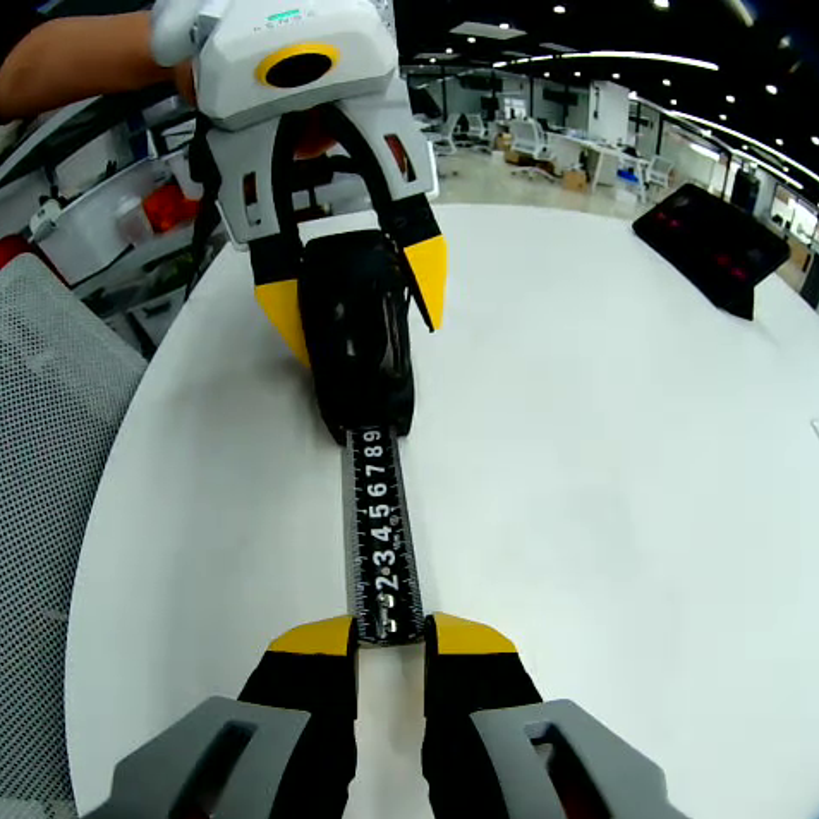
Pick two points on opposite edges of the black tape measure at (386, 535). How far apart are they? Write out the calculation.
True size ≈ 2.3 cm
Edge pixels: (350, 541), (409, 532)
Apparent size = √((409 - 350)² + (541 - 532)²) = 60 px
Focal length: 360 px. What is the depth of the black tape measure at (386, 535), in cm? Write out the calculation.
Depth = focal length × true size / apparent size = 360 × 2.3 / 60 = 13.8 cm
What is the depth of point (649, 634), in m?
0.107
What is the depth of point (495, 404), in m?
0.191
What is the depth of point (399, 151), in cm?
12.5
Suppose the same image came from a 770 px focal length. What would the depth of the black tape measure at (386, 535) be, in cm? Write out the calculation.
Depth = focal length × true size / apparent size = 770 × 2.3 / 60 = 29.5 cm
